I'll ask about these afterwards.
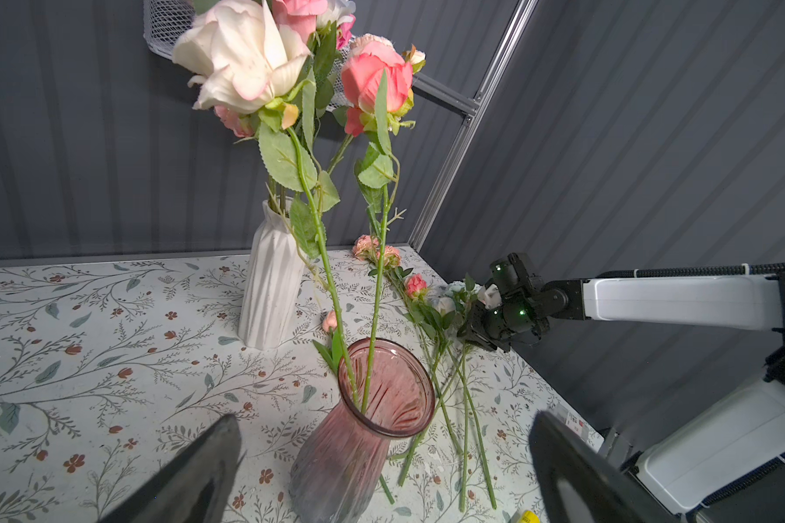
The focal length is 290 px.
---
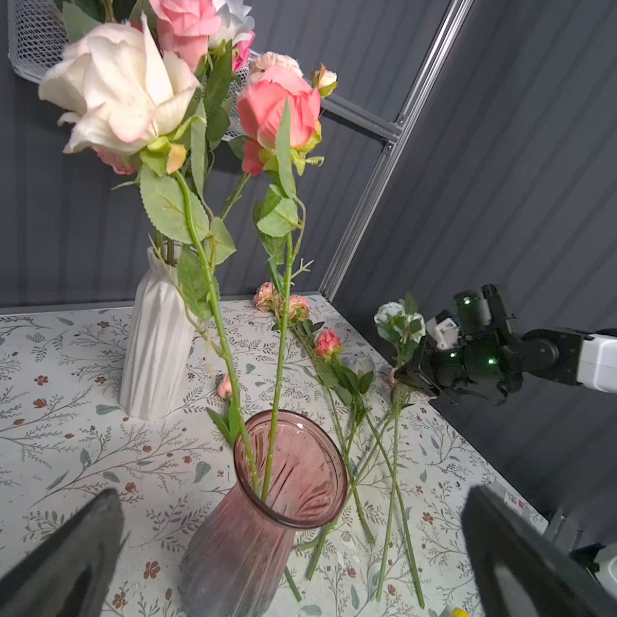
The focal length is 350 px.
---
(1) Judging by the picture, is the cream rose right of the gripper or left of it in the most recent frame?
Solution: left
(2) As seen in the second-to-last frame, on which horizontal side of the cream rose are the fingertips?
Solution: right
